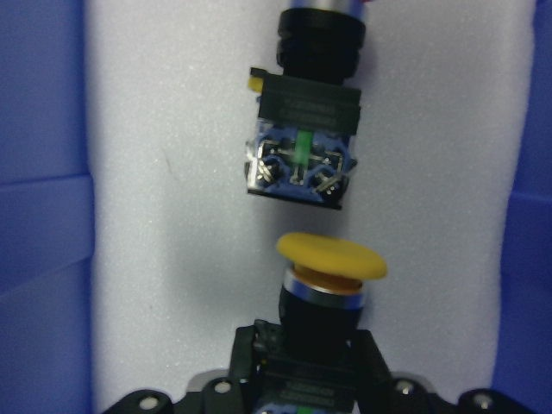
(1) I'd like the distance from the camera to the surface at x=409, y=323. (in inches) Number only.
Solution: 6.7
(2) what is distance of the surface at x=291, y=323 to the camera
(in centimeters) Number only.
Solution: 13.6
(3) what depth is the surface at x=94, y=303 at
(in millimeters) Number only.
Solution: 169
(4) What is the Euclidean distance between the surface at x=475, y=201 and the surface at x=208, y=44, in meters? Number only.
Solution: 0.124
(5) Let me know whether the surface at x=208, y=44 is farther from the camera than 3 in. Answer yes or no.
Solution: Yes
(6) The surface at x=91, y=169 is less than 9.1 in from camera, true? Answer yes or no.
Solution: Yes
